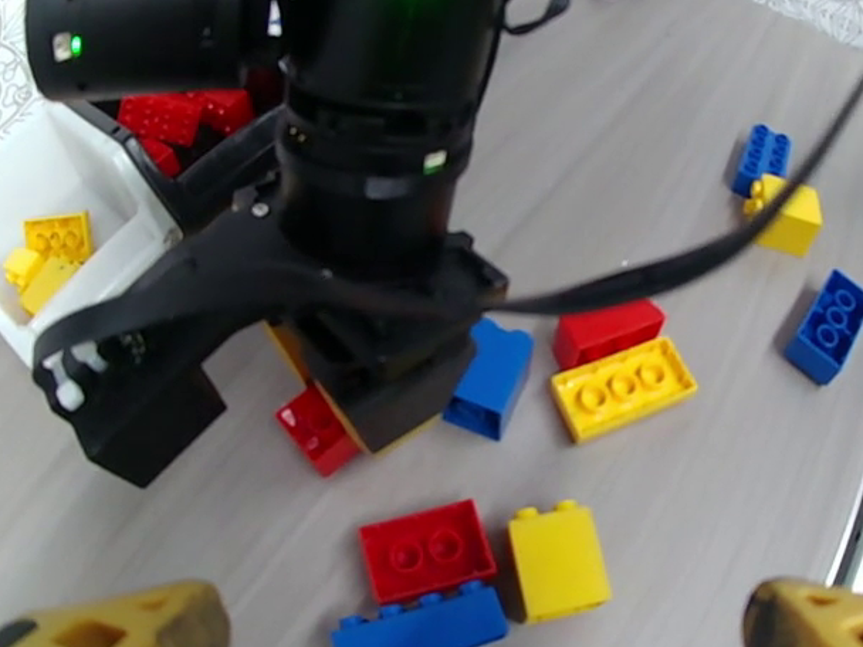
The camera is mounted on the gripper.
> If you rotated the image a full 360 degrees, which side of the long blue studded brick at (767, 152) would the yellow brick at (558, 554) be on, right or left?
left
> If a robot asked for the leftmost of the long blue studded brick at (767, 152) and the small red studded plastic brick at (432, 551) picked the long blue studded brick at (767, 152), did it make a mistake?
yes
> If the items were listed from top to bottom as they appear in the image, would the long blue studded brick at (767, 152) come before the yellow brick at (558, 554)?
yes
